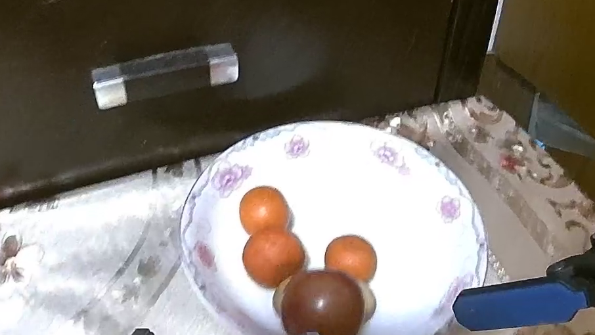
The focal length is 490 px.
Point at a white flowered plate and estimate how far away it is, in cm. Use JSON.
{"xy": [345, 179], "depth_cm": 32.5}
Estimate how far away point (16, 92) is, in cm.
27.5
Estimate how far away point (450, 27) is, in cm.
32.7
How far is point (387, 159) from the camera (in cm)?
31.8
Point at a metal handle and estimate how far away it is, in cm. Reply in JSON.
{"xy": [198, 67], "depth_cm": 28.3}
